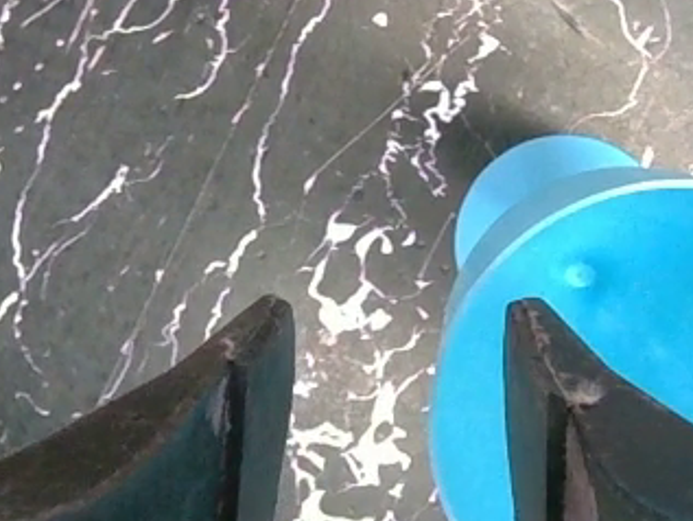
- How far back from the lens is the spot at pixel (335, 517)?
A) 23.5 in B) 8.3 in C) 14.0 in
- C) 14.0 in
- Quick one: depth of the spot at pixel (648, 156)?
A) 6.1 in B) 12.4 in
- B) 12.4 in
- how far is the spot at pixel (274, 40) from the spot at pixel (335, 517) in real life
A) 4.5 in B) 3.0 in C) 6.8 in
- C) 6.8 in
